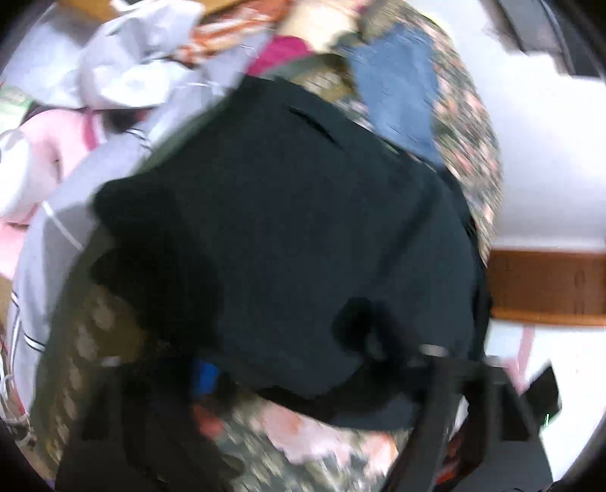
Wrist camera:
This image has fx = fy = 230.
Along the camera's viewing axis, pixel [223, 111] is 4.9 inches out.
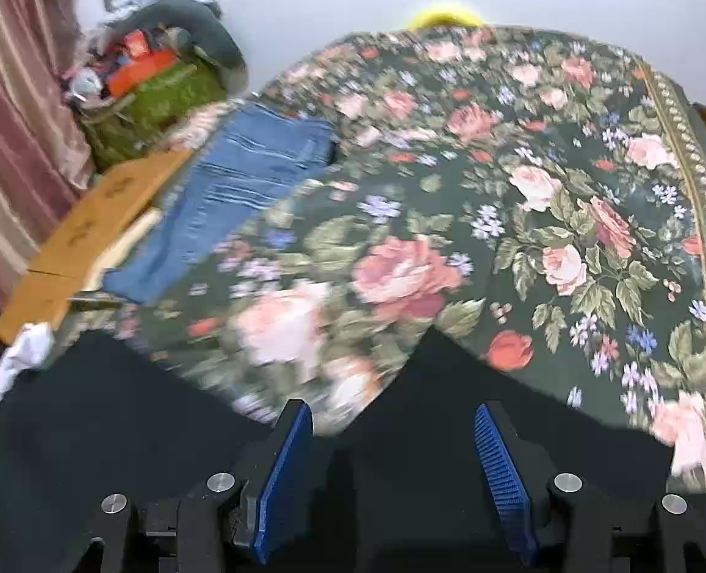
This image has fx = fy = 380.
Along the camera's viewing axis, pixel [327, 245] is 9.7 inches out.
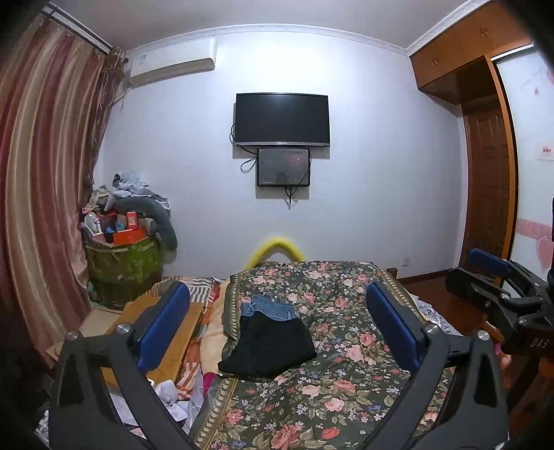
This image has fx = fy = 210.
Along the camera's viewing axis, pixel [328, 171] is 64.6 inches out.
